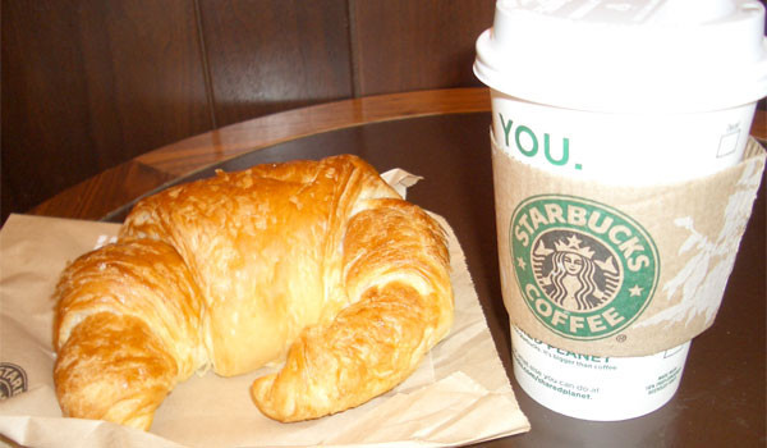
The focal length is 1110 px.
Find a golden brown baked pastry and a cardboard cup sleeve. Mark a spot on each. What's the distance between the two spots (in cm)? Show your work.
Golden brown baked pastry: pixel (257, 293), depth ≈ 42.5 cm
Cardboard cup sleeve: pixel (618, 255), depth ≈ 35.1 cm
Gap across the image ≈ 12.4 cm
Depth gap = 42.5 - 35.1 = 7.4 cm
Straight-line distance = √(gap across the image² + depth gap²) = √(12.4² + 7.4²) = 14.4 cm
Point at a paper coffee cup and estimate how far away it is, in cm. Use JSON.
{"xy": [596, 379], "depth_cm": 38.7}
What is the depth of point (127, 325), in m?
0.411
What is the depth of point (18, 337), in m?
0.446
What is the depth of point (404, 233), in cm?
43.3
